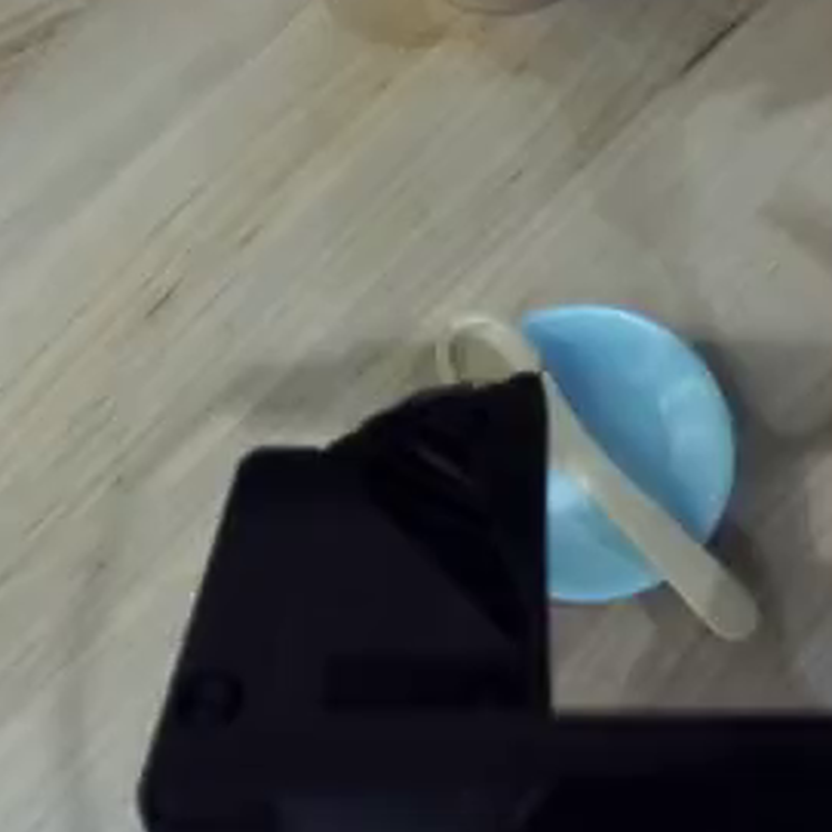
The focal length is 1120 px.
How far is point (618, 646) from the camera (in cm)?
30.1
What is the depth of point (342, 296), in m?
0.32
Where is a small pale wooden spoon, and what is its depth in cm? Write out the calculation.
Position in the image: (486, 354)
Edge pixels: (451, 327), (761, 616)
Size in the image = sqrt((761 - 451)^2 + (616 - 327)^2) = 424 px
True size: about 10.9 cm
Depth = focal length * true size / size in the image = 1120 * 10.9 / 424 = 28.8 cm
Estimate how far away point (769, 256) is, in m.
0.32
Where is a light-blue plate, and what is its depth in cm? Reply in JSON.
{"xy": [630, 373], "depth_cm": 30.6}
